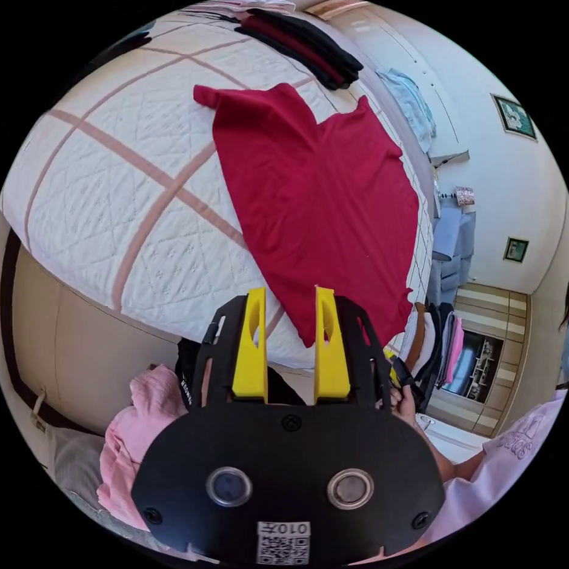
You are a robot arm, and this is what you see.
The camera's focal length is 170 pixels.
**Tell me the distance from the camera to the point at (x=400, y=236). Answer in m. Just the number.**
0.617

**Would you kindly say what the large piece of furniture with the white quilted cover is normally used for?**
It is a bed, which is normally used for sleeping or resting.

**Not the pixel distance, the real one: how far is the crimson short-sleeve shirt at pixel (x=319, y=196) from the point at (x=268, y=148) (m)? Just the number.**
0.147

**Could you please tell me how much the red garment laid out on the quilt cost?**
I'm sorry, but I can't tell its price from the photo.

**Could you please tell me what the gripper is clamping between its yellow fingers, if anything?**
Nothing; the fingers are apart.

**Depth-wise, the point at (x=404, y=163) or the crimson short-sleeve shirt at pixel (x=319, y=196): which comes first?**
crimson short-sleeve shirt at pixel (x=319, y=196)

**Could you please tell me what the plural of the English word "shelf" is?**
The plural of "shelf" is "shelves".

